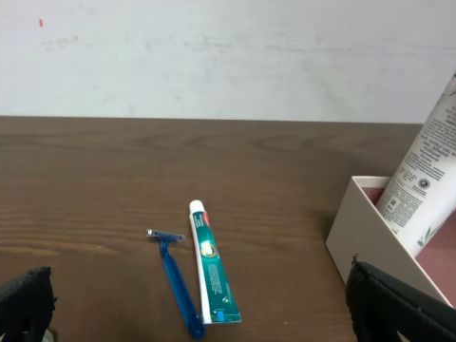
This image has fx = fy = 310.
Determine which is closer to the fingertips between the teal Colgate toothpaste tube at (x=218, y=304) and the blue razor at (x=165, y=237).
the teal Colgate toothpaste tube

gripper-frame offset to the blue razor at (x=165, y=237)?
left 1.2 inches, down 5.5 inches, forward 7.8 inches

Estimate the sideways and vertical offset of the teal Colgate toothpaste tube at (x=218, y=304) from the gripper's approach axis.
right 0.8 inches, down 5.8 inches

